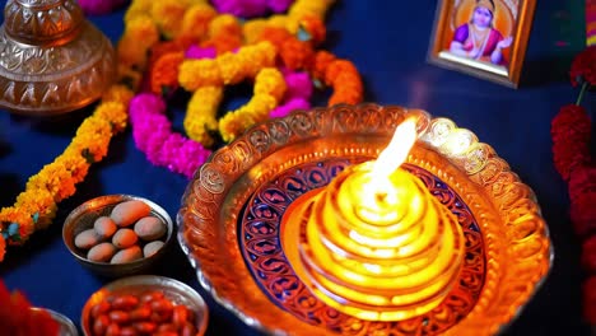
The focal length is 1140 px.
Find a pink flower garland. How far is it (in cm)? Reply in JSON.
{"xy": [163, 136], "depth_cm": 94.8}
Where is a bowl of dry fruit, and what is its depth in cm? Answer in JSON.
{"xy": [117, 234], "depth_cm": 84.1}
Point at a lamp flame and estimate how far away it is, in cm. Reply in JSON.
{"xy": [396, 149], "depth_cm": 76.9}
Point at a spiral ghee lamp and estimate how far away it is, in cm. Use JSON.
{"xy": [377, 238], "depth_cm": 75.0}
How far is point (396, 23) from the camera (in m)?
1.11
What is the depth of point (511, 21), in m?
0.98
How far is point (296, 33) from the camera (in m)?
1.06
